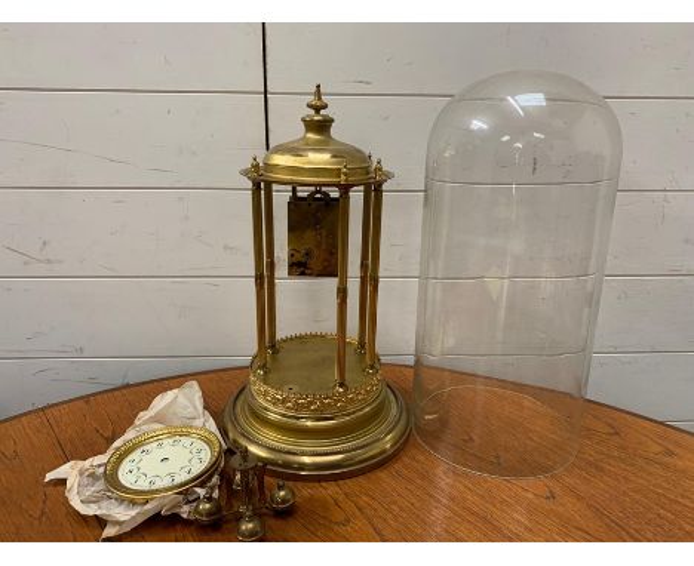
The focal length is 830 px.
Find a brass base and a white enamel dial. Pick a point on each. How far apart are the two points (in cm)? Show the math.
Brass base: at (318, 428), depth ≈ 76.9 cm
White enamel dial: at (163, 463), depth ≈ 73.8 cm
Offset across the image ≈ 13.8 cm
Depth offset = 76.9 − 73.8 = 3.1 cm
Straight-line distance = √(offset across the image² + depth offset²) = √(13.8² + 3.1²) = 14.1 cm
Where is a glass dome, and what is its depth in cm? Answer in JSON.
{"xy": [512, 270], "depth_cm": 93.5}
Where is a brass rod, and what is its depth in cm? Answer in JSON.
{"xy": [343, 289], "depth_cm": 75.0}
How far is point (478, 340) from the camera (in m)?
0.983
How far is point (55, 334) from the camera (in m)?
1.039
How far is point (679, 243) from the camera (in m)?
1.013
